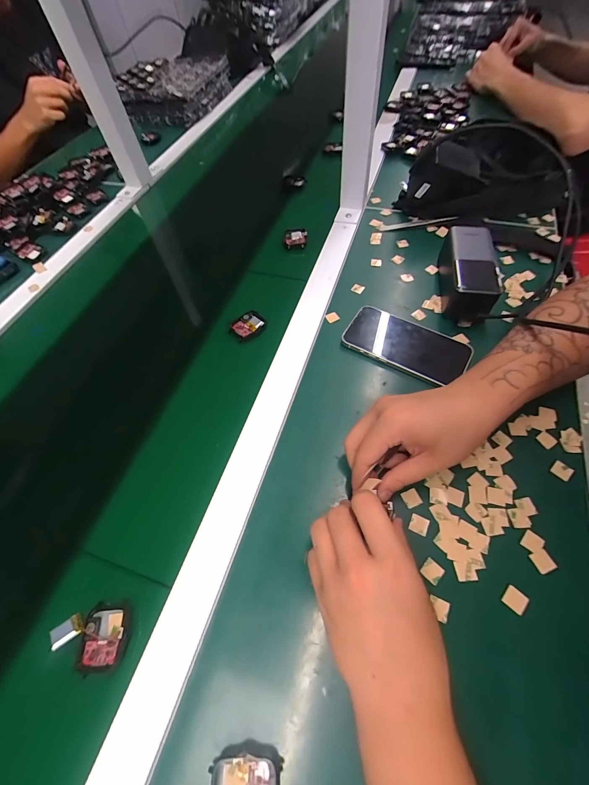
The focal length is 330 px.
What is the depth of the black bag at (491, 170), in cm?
51.1
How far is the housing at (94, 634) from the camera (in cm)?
26.0
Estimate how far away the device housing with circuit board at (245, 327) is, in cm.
43.7
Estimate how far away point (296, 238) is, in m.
0.528
